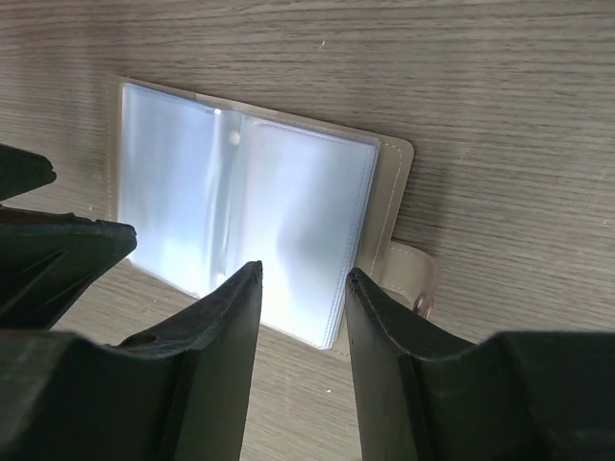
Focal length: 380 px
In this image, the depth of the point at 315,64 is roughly 15.0 cm.
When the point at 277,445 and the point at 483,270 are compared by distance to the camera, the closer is the point at 483,270.
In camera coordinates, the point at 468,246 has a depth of 14.4 cm.
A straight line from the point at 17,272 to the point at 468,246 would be 17.0 cm long.
